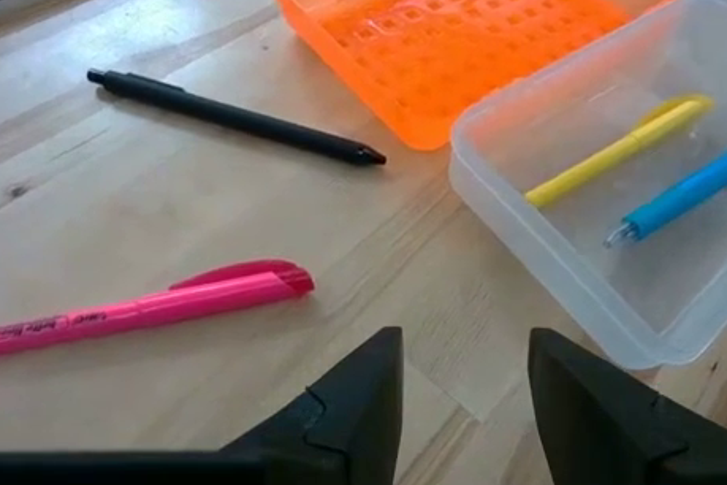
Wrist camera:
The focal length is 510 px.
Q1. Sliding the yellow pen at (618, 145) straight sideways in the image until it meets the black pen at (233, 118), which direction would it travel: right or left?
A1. Left

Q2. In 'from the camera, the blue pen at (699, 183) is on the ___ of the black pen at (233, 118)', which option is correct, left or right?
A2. Right

